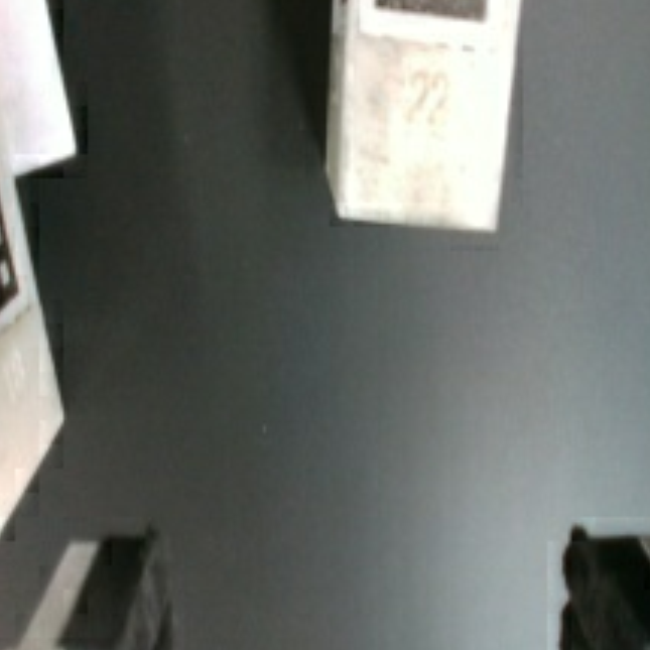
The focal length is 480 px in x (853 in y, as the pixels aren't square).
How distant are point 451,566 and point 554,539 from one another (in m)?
0.031

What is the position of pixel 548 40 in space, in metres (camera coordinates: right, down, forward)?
(0.054, -0.039, 0.115)

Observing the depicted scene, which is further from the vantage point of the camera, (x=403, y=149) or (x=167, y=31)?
(x=167, y=31)

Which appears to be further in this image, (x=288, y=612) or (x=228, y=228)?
(x=288, y=612)

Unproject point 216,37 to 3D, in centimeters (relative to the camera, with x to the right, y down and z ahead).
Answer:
(-2.5, -3.7, 10.9)

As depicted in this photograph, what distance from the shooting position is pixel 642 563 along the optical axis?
74 mm

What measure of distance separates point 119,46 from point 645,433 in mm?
151

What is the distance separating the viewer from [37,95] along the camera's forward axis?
107 mm

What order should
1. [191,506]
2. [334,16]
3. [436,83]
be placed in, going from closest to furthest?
[436,83] < [334,16] < [191,506]

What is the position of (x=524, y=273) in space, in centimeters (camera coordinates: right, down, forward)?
(5.2, -0.8, 12.5)

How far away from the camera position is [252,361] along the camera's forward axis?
0.404 ft

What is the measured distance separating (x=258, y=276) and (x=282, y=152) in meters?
0.018

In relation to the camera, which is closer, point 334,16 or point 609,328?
point 334,16

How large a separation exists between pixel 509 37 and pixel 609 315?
0.070 meters

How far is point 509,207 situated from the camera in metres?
0.121

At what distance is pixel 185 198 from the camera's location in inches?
4.51

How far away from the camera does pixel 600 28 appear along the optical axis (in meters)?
0.115

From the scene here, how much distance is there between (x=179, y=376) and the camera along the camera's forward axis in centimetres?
12.2

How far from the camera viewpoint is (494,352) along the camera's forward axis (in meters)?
0.128

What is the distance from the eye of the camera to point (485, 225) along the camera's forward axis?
3.50 inches

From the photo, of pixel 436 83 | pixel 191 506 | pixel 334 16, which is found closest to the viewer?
pixel 436 83

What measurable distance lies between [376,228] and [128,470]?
0.073 metres
